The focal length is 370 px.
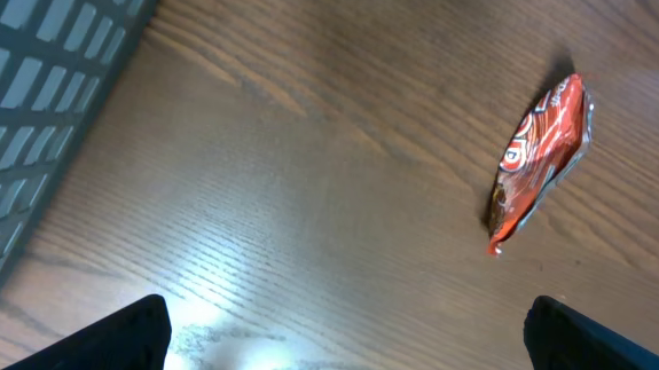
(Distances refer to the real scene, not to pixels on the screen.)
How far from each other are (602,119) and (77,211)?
1.527 feet

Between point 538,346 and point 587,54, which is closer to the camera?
point 538,346

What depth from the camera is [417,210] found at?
32.7 centimetres

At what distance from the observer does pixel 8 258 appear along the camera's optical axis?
0.941 feet

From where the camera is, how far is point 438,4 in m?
0.312

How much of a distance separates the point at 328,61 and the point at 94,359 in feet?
0.915

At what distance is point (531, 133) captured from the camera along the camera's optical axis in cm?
31.6

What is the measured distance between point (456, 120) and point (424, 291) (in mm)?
156

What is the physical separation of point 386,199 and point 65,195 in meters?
0.262

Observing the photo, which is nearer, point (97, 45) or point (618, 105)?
point (97, 45)

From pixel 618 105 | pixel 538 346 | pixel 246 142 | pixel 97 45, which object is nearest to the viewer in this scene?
pixel 538 346

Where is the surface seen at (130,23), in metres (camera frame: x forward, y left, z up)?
(0.266, 0.140, 0.113)

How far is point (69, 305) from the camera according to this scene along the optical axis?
0.313m

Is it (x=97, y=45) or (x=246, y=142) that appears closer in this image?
(x=97, y=45)

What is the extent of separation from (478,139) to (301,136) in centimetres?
15.6

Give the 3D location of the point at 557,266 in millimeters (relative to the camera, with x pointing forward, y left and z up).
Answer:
(342, -217, -78)

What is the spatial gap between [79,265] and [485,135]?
360mm

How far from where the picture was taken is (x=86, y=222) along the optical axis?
1.011 feet

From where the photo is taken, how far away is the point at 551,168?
306 millimetres

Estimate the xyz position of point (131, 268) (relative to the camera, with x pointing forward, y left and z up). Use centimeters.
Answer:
(31.4, 16.3, -6.9)

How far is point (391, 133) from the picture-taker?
320mm

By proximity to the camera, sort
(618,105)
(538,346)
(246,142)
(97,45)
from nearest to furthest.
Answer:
(538,346) < (97,45) < (246,142) < (618,105)

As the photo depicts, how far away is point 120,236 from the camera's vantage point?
311 millimetres
